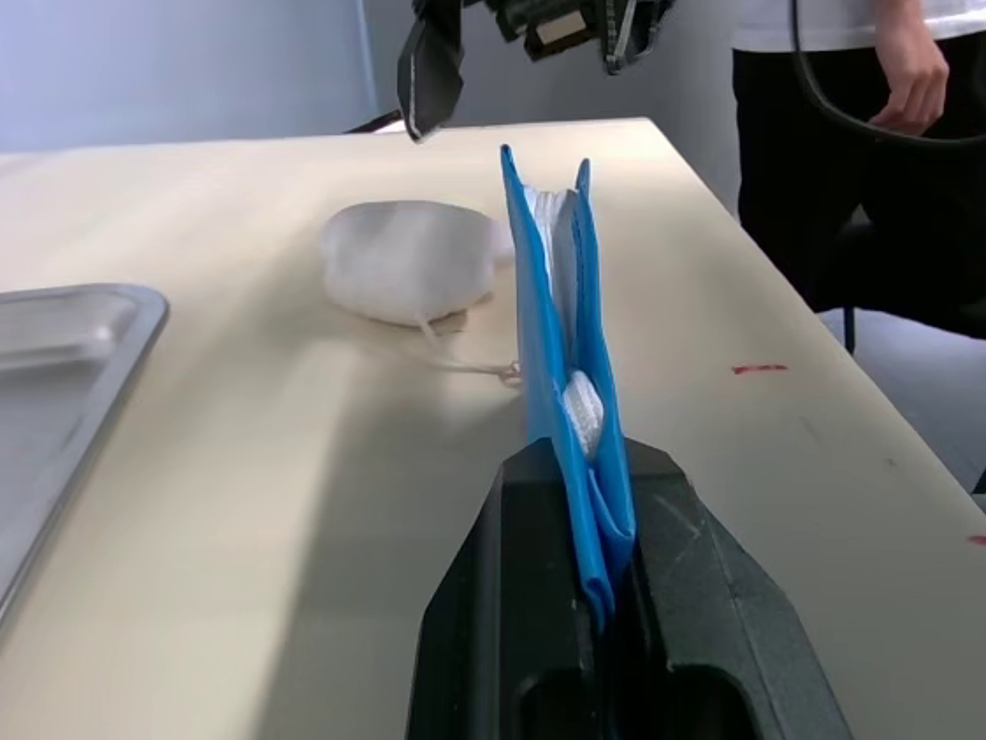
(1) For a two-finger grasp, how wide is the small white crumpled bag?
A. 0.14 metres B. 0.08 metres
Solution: B.
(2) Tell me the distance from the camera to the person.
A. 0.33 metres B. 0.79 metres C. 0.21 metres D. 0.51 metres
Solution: B.
